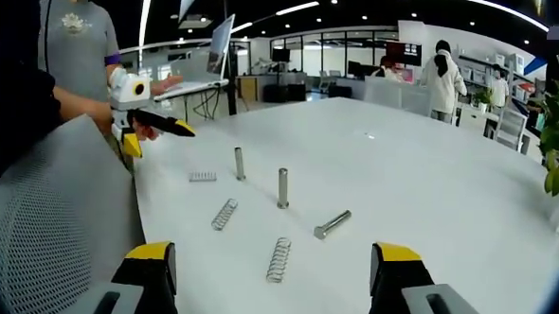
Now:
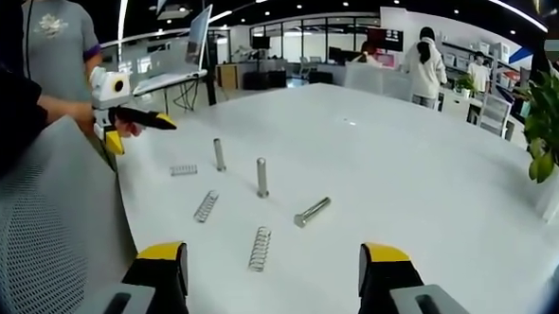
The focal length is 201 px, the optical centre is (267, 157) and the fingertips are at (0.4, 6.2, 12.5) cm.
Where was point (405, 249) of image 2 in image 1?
[416, 249]
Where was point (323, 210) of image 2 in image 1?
[343, 223]
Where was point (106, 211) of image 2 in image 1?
[120, 212]
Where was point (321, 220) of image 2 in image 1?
[341, 233]
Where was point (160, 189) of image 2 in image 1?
[178, 195]
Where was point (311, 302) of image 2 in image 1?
out of view
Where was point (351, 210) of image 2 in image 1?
[371, 223]
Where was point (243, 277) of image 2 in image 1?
[260, 288]
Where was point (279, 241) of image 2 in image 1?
[299, 253]
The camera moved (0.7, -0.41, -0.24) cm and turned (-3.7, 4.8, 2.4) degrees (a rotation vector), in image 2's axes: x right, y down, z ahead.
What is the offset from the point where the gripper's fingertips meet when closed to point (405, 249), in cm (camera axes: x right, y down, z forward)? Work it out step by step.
In image 1: (416, 249)
Lens distortion: too large to triangulate
Depth: about 17.4 cm
Right of the camera: about 15.9 cm
Down from the camera: about 10.6 cm
From the fingertips = (right, down, depth) - fingertips = (15.9, 10.6, 17.4) - (0.4, 6.2, 12.5) = (15.5, 4.4, 4.9) cm
Between the fingers? no
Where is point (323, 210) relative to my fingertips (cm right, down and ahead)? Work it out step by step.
In image 1: (343, 223)
Lens distortion: small
Without the rotation = (343, 223) rotated by (3.7, -4.8, -2.4) degrees = (325, 205)
Parallax in y = 205 - 210 = -5 px, too small to triangulate
Depth: about 24.9 cm
Right of the camera: about 7.3 cm
Down from the camera: about 6.9 cm
From the fingertips = (right, down, depth) - fingertips = (7.3, 6.9, 24.9) - (0.4, 6.2, 12.5) = (6.9, 0.7, 12.4) cm
Between the fingers? no
